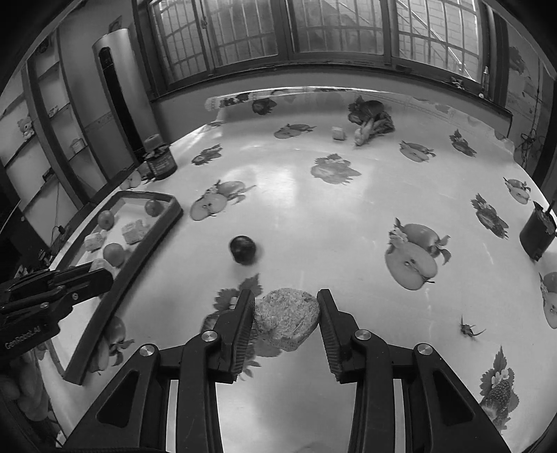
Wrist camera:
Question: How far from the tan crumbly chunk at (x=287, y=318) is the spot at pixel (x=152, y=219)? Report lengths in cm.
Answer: ~28.3 centimeters.

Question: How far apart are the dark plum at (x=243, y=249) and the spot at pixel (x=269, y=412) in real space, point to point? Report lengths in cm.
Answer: ~14.6 centimeters.

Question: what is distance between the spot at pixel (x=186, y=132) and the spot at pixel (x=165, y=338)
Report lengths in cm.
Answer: ~200.2 centimeters.

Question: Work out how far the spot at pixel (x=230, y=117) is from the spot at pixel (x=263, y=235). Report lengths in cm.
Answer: ~48.1 centimeters.

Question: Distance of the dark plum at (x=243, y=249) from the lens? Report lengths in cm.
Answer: ~20.1 centimeters.

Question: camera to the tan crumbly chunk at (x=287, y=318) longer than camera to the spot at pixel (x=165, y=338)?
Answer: No.

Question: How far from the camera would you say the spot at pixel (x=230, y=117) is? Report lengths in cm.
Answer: ~53.8 centimeters.

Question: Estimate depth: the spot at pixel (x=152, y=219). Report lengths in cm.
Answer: ~28.6 centimeters.

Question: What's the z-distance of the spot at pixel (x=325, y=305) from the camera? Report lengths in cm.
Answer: ~10.1 centimeters.

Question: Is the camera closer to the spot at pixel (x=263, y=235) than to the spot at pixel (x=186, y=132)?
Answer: Yes.

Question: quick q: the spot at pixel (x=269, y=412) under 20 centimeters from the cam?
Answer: Yes.

